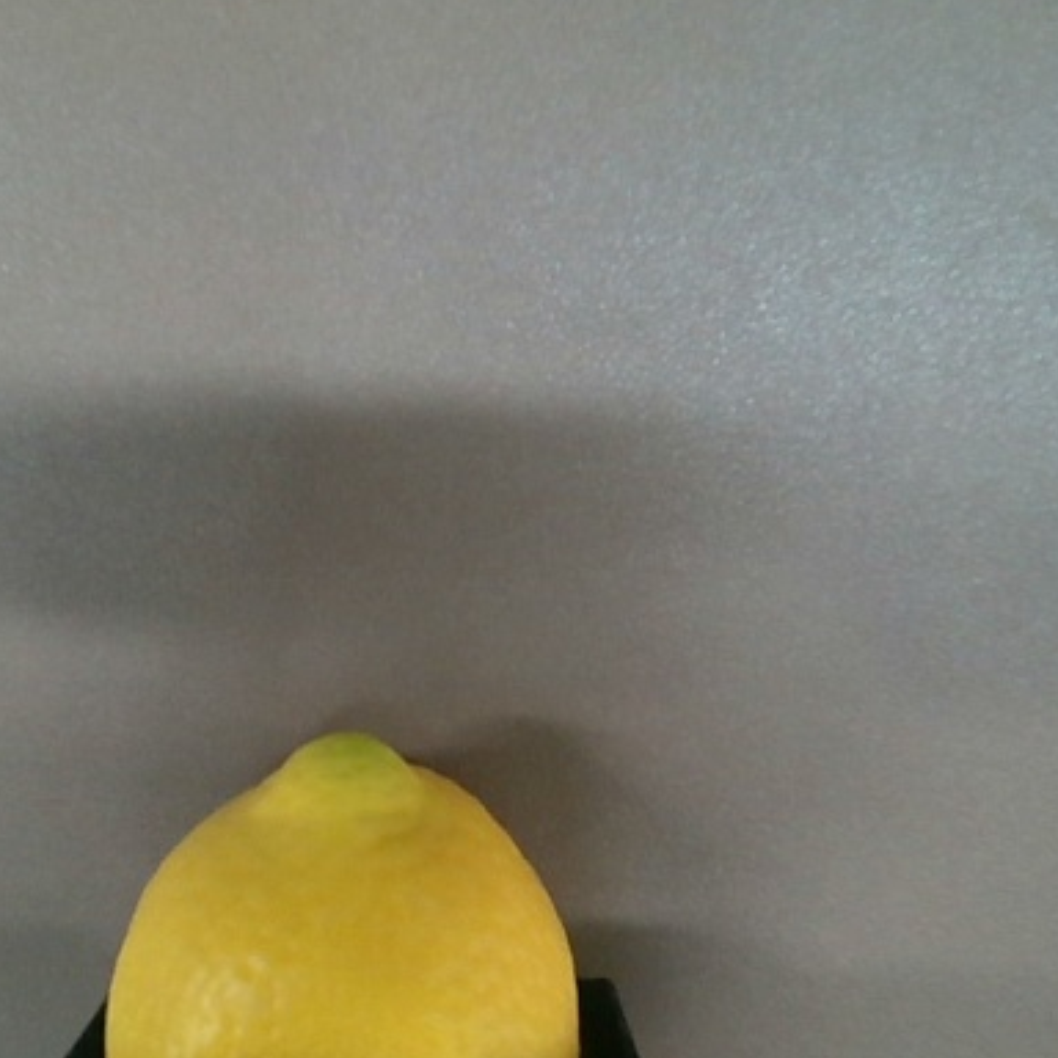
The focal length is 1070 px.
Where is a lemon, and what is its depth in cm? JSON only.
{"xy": [343, 1007], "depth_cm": 11.3}
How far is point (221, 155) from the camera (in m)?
0.144
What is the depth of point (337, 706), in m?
0.160
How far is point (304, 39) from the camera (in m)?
0.139
